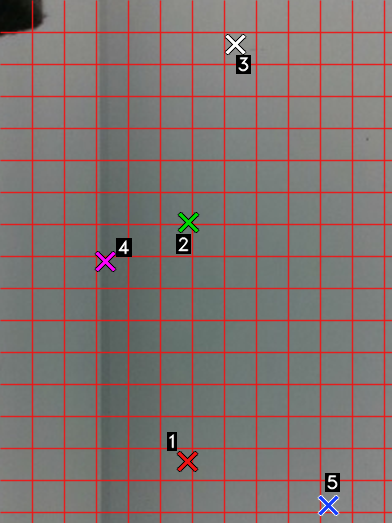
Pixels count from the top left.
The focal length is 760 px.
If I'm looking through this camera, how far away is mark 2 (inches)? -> 26.6 inches
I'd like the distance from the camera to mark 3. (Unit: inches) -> 26.1 inches
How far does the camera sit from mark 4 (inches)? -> 27.6 inches
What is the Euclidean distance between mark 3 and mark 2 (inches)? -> 6.1 inches
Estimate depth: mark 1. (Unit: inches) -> 26.1 inches
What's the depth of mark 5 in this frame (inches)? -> 24.3 inches
